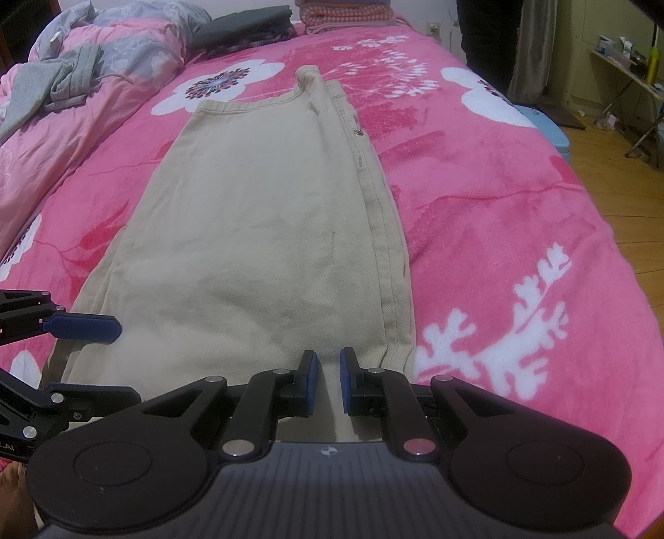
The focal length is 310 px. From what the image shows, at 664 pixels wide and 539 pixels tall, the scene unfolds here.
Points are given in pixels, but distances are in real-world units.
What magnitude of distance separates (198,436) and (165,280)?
0.499 feet

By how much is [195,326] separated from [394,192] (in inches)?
6.34

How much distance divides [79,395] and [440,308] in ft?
0.65

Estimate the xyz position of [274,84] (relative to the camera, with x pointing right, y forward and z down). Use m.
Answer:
(-0.083, 0.397, -0.308)

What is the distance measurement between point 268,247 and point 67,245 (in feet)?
0.93

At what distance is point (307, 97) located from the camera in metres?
0.26

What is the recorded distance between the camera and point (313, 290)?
0.17 meters

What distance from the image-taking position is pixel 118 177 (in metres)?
0.32

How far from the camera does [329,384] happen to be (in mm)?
138

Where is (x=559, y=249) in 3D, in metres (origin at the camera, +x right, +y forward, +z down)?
(0.157, 0.168, -0.024)

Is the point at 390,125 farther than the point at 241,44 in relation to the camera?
No

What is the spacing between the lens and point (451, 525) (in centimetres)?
3.4

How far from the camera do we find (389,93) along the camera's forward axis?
316mm

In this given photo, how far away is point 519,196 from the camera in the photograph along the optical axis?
0.653 ft

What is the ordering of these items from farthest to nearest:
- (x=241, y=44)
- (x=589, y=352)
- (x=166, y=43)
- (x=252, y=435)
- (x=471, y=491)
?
(x=241, y=44), (x=166, y=43), (x=589, y=352), (x=252, y=435), (x=471, y=491)

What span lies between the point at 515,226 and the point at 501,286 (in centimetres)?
5.5

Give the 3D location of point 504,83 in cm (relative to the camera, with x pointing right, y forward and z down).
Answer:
(83.3, 105.9, -95.8)

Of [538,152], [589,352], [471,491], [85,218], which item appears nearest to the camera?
[471,491]

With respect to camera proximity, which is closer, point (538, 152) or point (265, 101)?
point (538, 152)

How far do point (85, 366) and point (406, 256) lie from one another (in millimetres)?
226

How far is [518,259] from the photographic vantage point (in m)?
0.17

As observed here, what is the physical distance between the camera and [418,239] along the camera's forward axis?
186 millimetres

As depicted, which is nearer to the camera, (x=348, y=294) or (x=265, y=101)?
(x=348, y=294)
